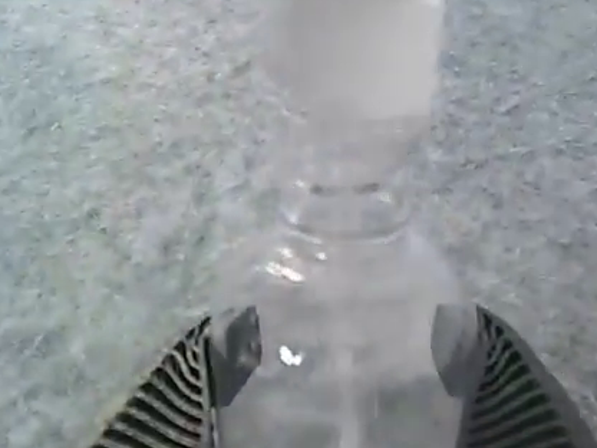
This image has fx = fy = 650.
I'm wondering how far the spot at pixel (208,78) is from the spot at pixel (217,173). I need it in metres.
It's about 0.062 metres.
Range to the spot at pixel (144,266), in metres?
0.265 metres, roughly.
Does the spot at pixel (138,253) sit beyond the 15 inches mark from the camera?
nope
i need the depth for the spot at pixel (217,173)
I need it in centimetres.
I'd estimate 28.9 centimetres.
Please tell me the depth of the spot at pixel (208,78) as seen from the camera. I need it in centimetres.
Its depth is about 32.5 centimetres.
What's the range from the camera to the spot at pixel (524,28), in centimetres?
Approximately 33.9 centimetres.
